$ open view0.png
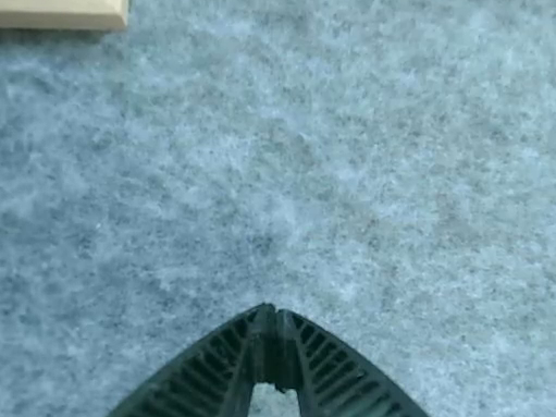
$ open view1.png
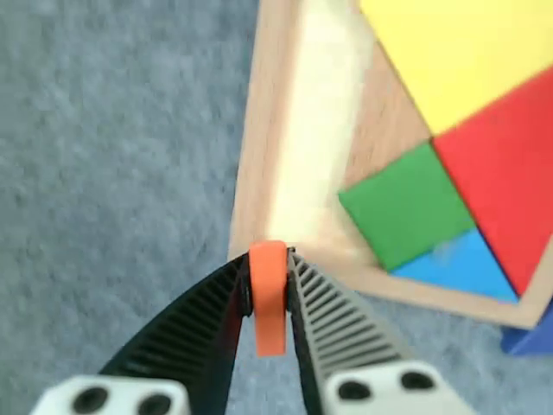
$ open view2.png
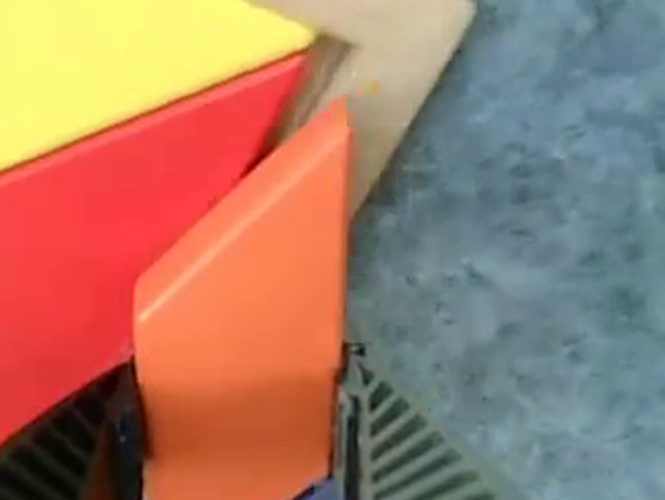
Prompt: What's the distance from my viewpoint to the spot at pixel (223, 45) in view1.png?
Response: Roughly 13.5 centimetres

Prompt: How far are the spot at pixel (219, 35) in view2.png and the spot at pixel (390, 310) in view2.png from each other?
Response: Roughly 5.1 centimetres

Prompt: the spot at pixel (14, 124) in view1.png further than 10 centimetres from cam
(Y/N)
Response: Y

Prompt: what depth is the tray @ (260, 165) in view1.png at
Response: Roughly 14.6 centimetres

